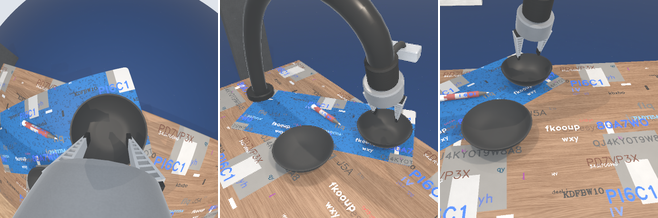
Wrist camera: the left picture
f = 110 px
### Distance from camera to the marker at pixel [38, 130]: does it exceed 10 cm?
yes

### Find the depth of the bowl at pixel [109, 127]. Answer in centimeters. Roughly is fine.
around 22 cm

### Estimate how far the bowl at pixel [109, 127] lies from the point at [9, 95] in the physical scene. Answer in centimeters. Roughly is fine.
around 35 cm

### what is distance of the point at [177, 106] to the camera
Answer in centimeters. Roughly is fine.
around 81 cm

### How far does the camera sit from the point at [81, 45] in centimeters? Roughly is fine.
around 95 cm

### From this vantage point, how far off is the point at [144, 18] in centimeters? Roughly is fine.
around 99 cm

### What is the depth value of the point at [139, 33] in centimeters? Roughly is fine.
around 94 cm

